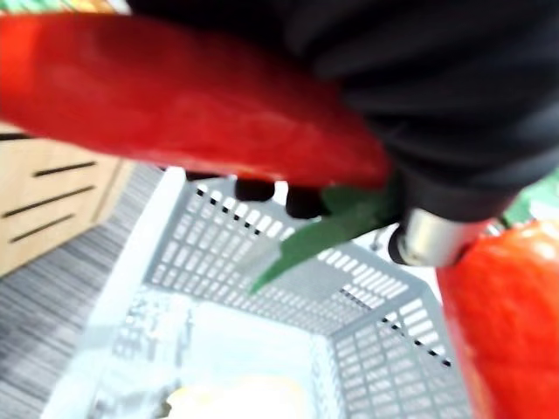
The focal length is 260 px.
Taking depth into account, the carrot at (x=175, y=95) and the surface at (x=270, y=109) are 2.3 centimetres apart.
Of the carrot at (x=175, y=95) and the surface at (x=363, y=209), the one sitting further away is the surface at (x=363, y=209).
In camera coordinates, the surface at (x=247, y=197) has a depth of 16.0 centimetres.
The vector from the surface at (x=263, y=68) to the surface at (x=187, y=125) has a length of 2.4 centimetres.
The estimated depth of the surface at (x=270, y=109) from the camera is 6.9 centimetres.
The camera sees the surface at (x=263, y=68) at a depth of 6.6 centimetres.
